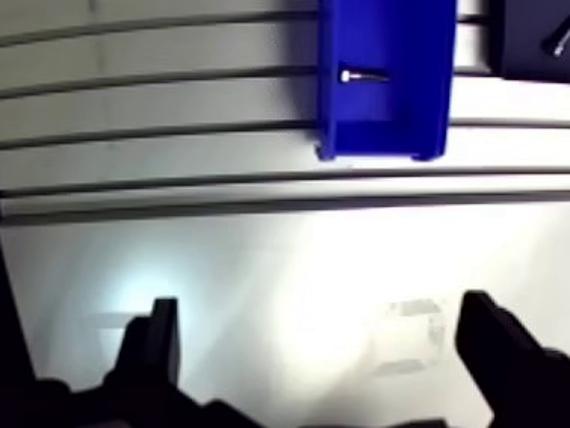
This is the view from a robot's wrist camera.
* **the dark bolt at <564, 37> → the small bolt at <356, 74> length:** 0.22 m.
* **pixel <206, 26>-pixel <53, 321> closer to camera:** Pixel <206, 26>.
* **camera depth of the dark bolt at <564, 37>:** 0.50 m.
